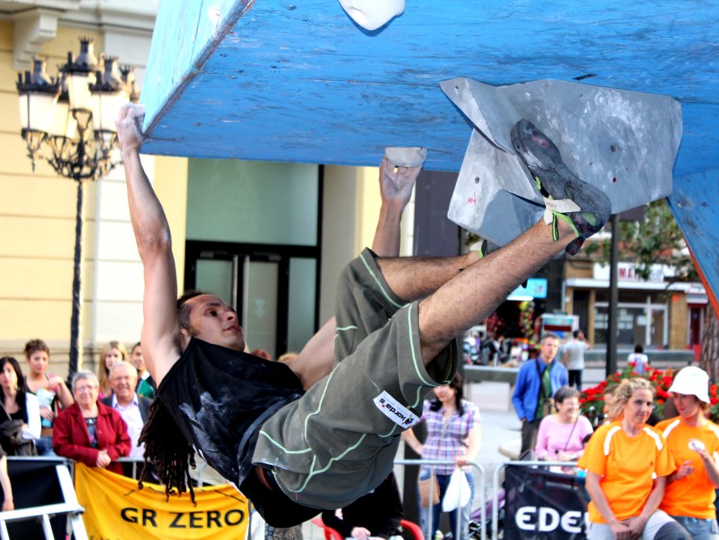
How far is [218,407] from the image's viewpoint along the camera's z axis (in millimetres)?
3093

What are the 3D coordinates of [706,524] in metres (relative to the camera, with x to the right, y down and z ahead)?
(2.33, 1.71, 6.66)

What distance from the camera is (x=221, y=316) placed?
386 centimetres

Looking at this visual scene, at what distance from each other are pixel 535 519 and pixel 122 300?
7.00 m

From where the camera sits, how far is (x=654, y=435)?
6739mm

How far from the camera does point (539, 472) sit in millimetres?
7516

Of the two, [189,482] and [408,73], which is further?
[189,482]

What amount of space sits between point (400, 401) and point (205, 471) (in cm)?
770

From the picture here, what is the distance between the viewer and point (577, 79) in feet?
6.97

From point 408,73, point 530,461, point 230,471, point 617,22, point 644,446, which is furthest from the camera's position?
point 530,461

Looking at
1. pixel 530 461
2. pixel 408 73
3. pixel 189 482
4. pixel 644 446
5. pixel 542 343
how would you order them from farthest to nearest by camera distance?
1. pixel 542 343
2. pixel 530 461
3. pixel 644 446
4. pixel 189 482
5. pixel 408 73

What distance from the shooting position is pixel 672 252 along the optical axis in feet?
83.7

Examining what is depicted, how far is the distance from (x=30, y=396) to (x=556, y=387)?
6.11m

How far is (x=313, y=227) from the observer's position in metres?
15.6

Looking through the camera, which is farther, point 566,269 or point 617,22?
point 566,269

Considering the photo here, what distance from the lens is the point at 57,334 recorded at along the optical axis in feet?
41.2

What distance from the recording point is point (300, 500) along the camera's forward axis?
2.73 m

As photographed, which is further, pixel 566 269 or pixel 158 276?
pixel 566 269

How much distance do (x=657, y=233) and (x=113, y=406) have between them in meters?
18.6

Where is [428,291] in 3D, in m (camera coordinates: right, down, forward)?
(0.18, 0.06, 2.60)

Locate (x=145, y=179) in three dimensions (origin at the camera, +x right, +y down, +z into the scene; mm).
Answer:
(-681, -288, 3174)

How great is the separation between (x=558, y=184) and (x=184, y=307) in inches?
85.0

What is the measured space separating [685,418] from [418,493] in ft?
7.93
